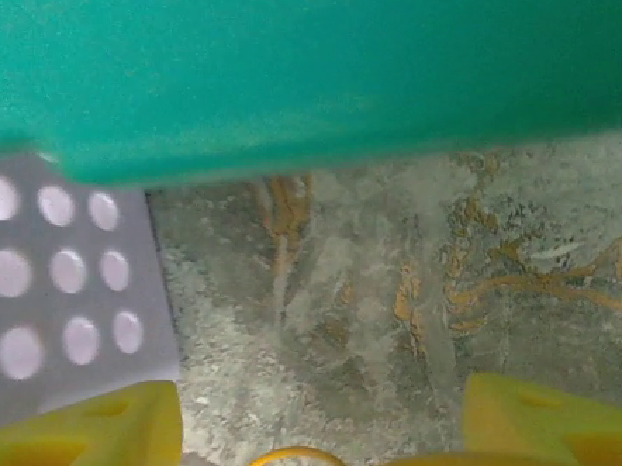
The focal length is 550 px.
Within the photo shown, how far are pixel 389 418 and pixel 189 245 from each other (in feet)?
0.221

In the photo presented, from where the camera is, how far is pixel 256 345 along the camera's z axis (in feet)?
0.462

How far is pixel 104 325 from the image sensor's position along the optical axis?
11.8 centimetres

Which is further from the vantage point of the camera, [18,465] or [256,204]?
[256,204]

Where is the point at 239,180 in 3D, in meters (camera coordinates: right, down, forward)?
(-0.019, -0.014, 0.145)

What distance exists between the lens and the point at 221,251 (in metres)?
0.146

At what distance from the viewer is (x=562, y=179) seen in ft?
0.383

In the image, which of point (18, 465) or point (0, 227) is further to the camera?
point (0, 227)

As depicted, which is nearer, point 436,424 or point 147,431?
point 147,431

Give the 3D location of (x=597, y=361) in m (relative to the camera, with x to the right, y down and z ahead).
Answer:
(0.059, 0.026, 0.113)

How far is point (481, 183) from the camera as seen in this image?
0.402 ft

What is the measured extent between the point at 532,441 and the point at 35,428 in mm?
65

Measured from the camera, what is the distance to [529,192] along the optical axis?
0.119 metres

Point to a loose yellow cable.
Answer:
(290, 451)

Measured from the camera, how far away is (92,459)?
0.068 meters

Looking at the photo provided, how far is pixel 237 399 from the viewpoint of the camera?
0.142 metres

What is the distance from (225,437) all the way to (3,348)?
0.068 meters

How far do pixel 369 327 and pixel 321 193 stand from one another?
0.034 m
